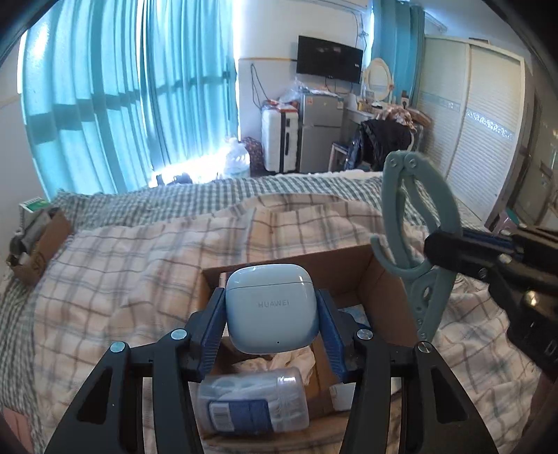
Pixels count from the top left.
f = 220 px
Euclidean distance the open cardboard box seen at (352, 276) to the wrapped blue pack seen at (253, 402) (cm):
20.8
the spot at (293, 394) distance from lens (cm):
13.2
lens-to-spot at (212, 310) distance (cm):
9.0
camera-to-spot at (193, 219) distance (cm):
42.3
